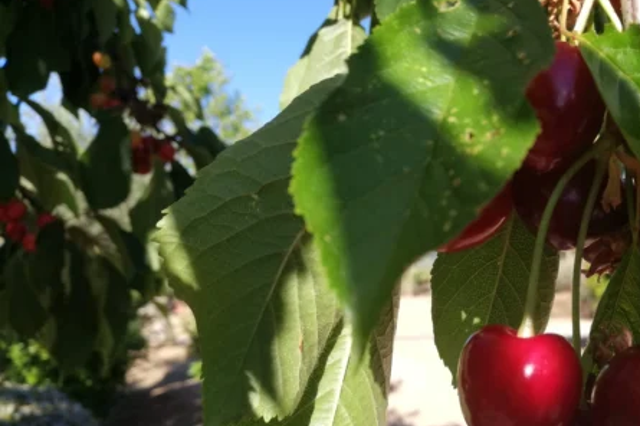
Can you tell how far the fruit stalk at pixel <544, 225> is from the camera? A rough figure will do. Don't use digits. Eighteen centimetres
